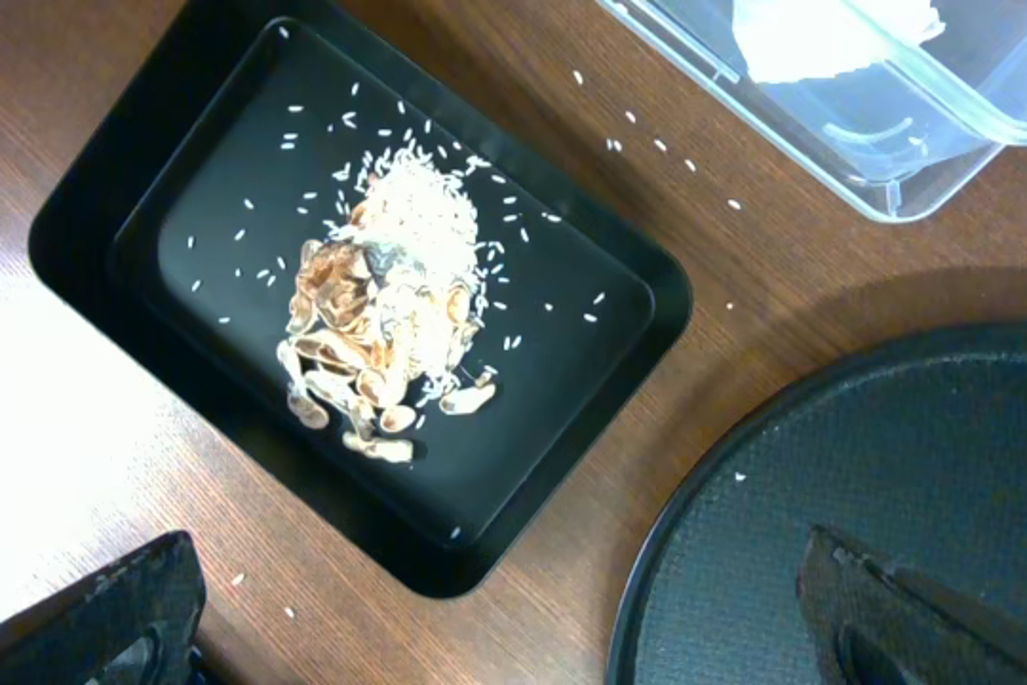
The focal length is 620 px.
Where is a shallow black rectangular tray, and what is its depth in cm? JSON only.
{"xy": [185, 179], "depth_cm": 32.5}
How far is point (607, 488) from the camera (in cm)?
30.8
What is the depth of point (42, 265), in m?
0.297
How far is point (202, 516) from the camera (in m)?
0.328
